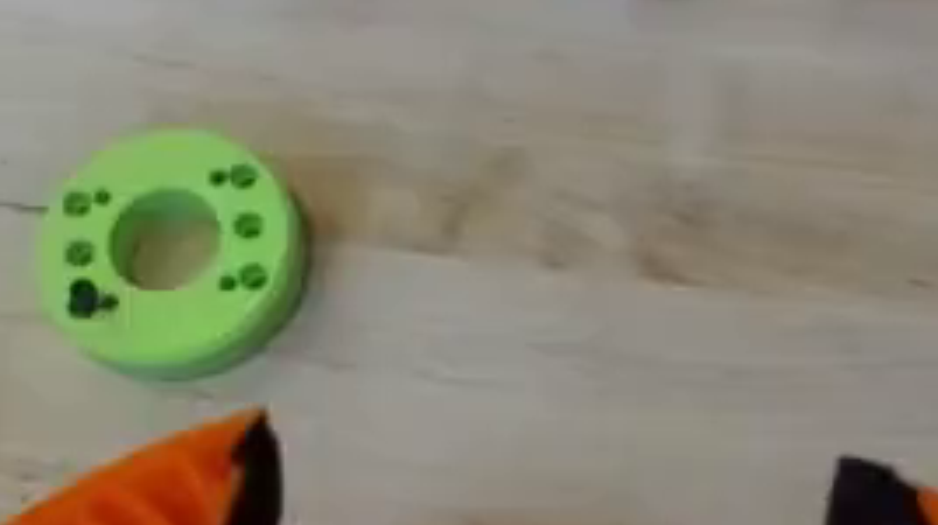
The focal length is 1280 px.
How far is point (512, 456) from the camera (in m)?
0.424
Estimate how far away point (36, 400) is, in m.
0.435
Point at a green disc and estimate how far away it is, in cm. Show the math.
Location: (180, 183)
Edge pixels: (40, 253), (306, 253)
Size in pixels = 306 - 40 = 266 px
Physical size ≈ 8.9 cm
Distance from the camera = focal length · physical size / size in pixels = 1280 · 8.9 / 266 = 42.8 cm
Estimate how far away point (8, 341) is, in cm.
44.2
